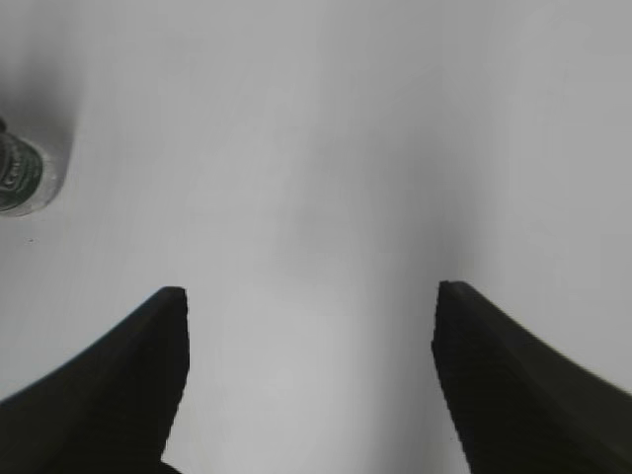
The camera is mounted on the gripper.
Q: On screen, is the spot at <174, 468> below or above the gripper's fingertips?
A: below
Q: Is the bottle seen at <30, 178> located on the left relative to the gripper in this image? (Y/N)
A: Y
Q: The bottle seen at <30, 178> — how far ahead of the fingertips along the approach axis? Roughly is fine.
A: 0.20 metres
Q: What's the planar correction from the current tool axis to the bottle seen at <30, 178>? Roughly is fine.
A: 0.18 metres left, then 0.03 metres down
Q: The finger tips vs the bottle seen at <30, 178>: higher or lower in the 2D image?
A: lower
